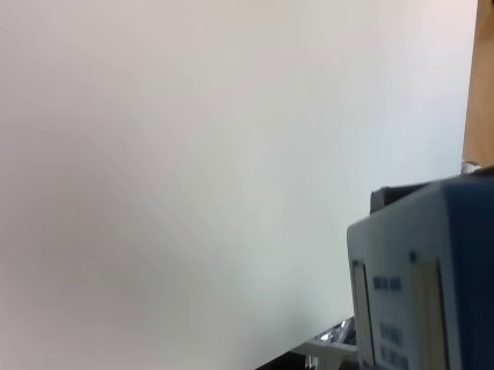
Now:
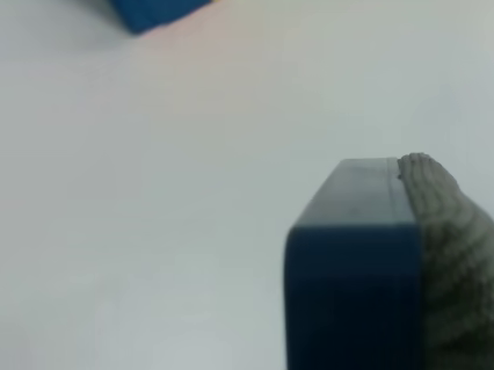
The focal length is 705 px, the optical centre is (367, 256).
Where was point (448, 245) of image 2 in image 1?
moved
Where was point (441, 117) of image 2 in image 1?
[258, 16]
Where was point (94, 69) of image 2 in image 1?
out of view
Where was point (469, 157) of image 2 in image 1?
[277, 68]
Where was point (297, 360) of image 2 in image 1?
on the gripper
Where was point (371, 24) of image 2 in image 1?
out of view
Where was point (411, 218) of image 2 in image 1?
moved
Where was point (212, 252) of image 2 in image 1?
out of view
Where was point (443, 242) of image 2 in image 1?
moved
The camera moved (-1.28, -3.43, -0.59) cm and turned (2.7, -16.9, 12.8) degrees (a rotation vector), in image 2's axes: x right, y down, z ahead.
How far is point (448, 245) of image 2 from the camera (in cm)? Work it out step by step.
Match in image 1: it moved, so can't triangulate
Depth by eye ≈ 6.9 cm
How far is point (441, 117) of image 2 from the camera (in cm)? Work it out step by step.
Match in image 1: (258, 16)
Lens distortion: small
Without the rotation = (258, 16) rotated by (-2.7, 16.9, -12.8) degrees = (420, 61)
Disparity in y = 61 − 117 = -56 px
Pixels from centre = 61 − 256 = -195 px
Depth = (focal length × move down − pixels from centre × move ahead) ÷ disparity = (705 × (-3.43) − (-195) × (-0.59)) ÷ (-56) = (-2418.15 − 115.05) ÷ (-56) = -2533.2 ÷ (-56) = 45.2 cm
